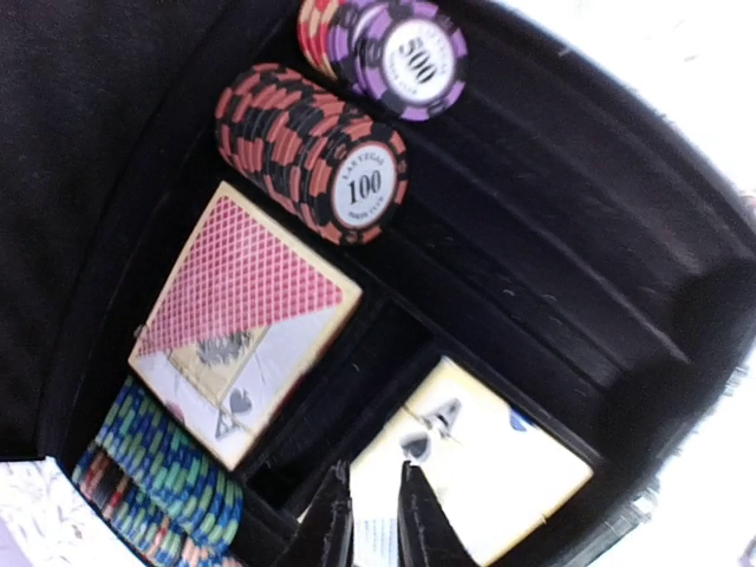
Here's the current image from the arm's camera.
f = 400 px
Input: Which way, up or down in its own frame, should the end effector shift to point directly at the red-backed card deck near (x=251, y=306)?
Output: Up.
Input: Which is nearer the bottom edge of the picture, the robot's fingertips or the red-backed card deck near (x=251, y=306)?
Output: The robot's fingertips.
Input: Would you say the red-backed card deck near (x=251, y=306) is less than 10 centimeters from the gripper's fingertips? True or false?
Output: True.
